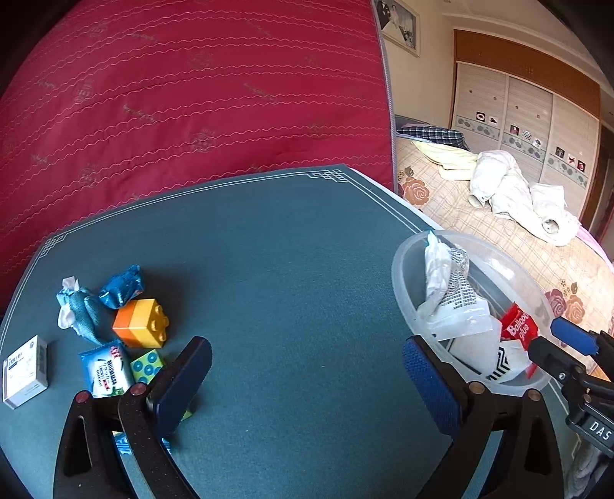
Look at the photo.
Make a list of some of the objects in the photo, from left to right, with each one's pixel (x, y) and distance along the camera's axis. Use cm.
- blue snack packet: [121, 288], 15.4 cm
- orange toy block: [143, 323], 15.3 cm
- green toy block: [144, 369], 14.0 cm
- plaid pillow: [435, 134], 95.3 cm
- white plastic packet: [438, 256], 21.9 cm
- white plastic packet: [461, 312], 16.9 cm
- white plastic packet: [479, 351], 14.8 cm
- clear plastic bowl: [495, 276], 25.2 cm

